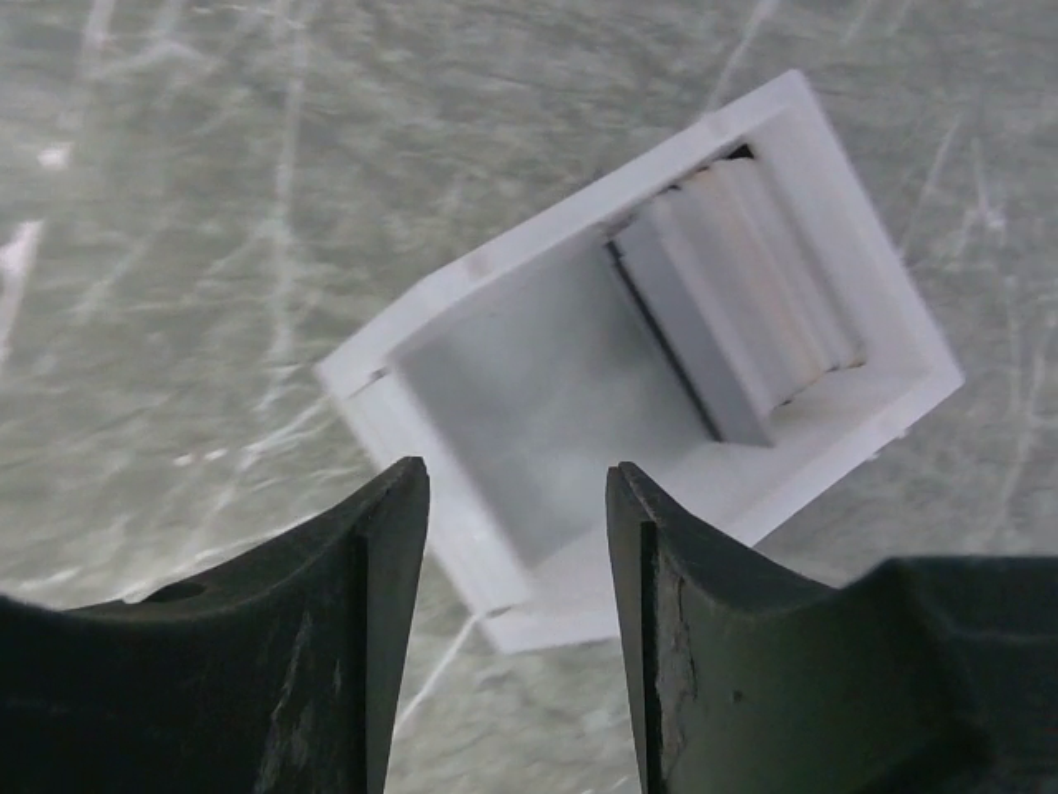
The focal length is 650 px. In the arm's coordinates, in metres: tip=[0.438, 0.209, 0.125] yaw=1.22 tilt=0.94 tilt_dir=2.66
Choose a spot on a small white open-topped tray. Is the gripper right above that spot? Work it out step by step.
Small white open-topped tray: pixel (513, 382)
Where the gripper would land: (482, 446)
Gap right in the image ≈ 0.013 m
Gap up in the image ≈ 0.026 m
Image right, in the arm's axes = (cos(yaw), sin(yaw)) = (cos(1.22), sin(1.22)) = (0.344, 0.939)
Image up, in the arm's axes = (-sin(yaw), cos(yaw)) = (-0.939, 0.344)
Move = gap right × image right + gap up × image up = 0.013 × (0.344, 0.939) + 0.026 × (-0.939, 0.344) = (-0.020, 0.021) m
New position = tip + move = (0.438, 0.209) + (-0.020, 0.021) = (0.418, 0.230) m
Length of the move = √((-0.020)² + 0.021²) = 0.029 m
Lined up (within 0.02 m)? 0.029 ≥ 0.02, so no
